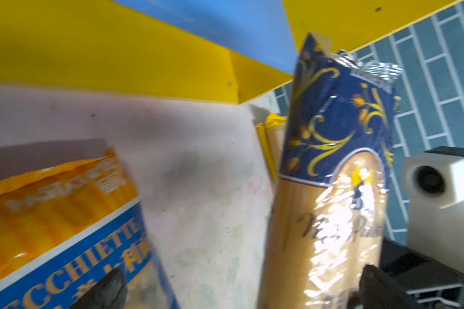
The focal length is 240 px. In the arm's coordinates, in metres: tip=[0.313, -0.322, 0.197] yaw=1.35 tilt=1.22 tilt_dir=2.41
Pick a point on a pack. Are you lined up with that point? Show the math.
Pack: pixel (333, 165)
Going straight down, the gripper lands at: (91, 279)
Gap right in the picture ≈ 0.019 m
Gap up in the picture ≈ 0.041 m
Picture right, in the arm's axes = (cos(yaw), sin(yaw)) = (cos(1.35), sin(1.35)) = (0.219, 0.976)
Picture up, in the arm's axes = (-sin(yaw), cos(yaw)) = (-0.976, 0.219)
Move = gap right · picture right + gap up · picture up = 0.019 · (0.219, 0.976) + 0.041 · (-0.976, 0.219) = (-0.036, 0.028) m
Goal = tip + move = (0.313, -0.322) + (-0.036, 0.028) = (0.277, -0.294) m
Distance to move = √((-0.036)² + 0.028²) = 0.046 m
Lined up (within 0.02 m)? 0.046 ≥ 0.02, so no
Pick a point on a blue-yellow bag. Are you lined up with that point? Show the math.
Blue-yellow bag: pixel (66, 270)
Going straight down, the gripper lands at: (91, 279)
Gap right in the picture ≈ -0.016 m
Gap up in the picture ≈ 0.005 m
Picture right, in the arm's axes = (cos(yaw), sin(yaw)) = (cos(1.35), sin(1.35)) = (0.219, 0.976)
Picture up, in the arm's axes = (-sin(yaw), cos(yaw)) = (-0.976, 0.219)
Move = gap right · picture right + gap up · picture up = -0.016 · (0.219, 0.976) + 0.005 · (-0.976, 0.219) = (-0.008, -0.015) m
Goal = tip + move = (0.313, -0.322) + (-0.008, -0.015) = (0.305, -0.337) m
Distance to move = √((-0.008)² + (-0.015)²) = 0.017 m
Lined up (within 0.02 m)? 0.017 < 0.02, so yes
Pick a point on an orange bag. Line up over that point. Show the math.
Orange bag: pixel (4, 212)
Going straight down, the gripper lands at: (91, 279)
Gap right in the picture ≈ -0.054 m
Gap up in the picture ≈ 0.033 m
Picture right, in the arm's axes = (cos(yaw), sin(yaw)) = (cos(1.35), sin(1.35)) = (0.219, 0.976)
Picture up, in the arm's axes = (-sin(yaw), cos(yaw)) = (-0.976, 0.219)
Move = gap right · picture right + gap up · picture up = -0.054 · (0.219, 0.976) + 0.033 · (-0.976, 0.219) = (-0.044, -0.045) m
Goal = tip + move = (0.313, -0.322) + (-0.044, -0.045) = (0.269, -0.367) m
Distance to move = √((-0.044)² + (-0.045)²) = 0.063 m
Lined up to begin with (within 0.02 m)? 0.063 ≥ 0.02, so no
